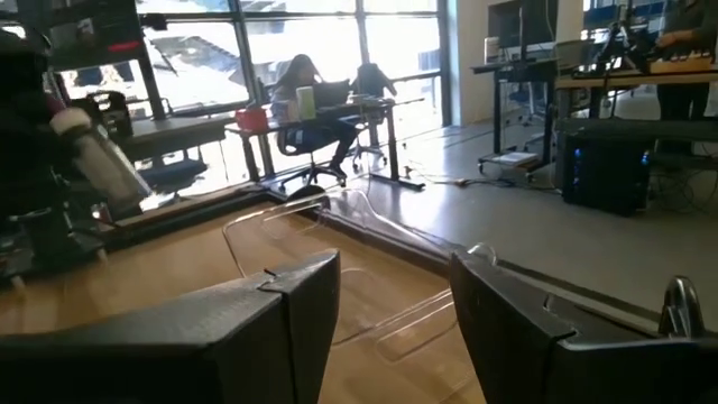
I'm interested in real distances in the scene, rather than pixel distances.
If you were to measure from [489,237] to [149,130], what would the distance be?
1908mm

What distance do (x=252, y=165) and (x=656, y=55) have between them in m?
2.83

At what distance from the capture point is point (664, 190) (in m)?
2.46

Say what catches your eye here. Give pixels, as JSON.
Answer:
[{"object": "clear tub", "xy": [387, 281]}]

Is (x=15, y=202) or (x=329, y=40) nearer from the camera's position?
(x=15, y=202)

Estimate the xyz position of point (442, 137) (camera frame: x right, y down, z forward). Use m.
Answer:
(1.037, -0.895, 4.949)

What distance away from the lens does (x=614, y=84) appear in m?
2.13

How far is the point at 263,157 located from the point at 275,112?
96.6 cm

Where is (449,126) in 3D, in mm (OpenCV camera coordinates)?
(1208, -1121, 5292)

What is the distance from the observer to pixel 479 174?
3414 mm

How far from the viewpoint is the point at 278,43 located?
11.948 ft

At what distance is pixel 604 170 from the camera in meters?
2.42

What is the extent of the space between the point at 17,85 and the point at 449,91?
5223 millimetres

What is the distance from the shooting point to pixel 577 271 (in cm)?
183.5

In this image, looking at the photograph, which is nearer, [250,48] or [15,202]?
[15,202]

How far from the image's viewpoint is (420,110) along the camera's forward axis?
483.7 cm

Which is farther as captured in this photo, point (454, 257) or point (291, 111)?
point (291, 111)

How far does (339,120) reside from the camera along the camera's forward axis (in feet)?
10.09
